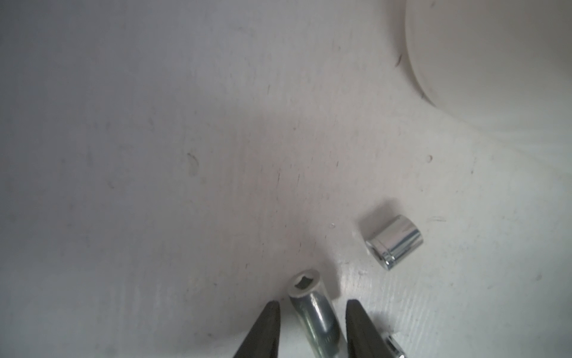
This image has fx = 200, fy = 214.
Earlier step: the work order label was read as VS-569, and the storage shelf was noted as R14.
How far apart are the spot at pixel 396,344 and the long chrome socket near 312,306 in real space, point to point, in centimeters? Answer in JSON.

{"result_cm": 6.3}

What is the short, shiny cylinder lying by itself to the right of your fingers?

It looks like a short chrome socket lying on its side.

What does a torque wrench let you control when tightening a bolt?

It lets you control how much turning force is applied to the bolt.

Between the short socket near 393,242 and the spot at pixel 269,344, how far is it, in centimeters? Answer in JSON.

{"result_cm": 6.8}

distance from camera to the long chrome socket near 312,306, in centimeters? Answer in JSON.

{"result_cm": 8.9}

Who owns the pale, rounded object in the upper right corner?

I can't tell who owns it from this photo.

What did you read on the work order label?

VS-569

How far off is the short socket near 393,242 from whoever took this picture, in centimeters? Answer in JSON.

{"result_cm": 9.8}

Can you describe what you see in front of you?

I'm looking down at a scuffed grey surface with a few shiny metal sockets near the bottom and right. My two dark gripper fingertips are at the bottom edge, close to a long socket. Part of a smooth, pale, rounded object shows in the upper right corner.

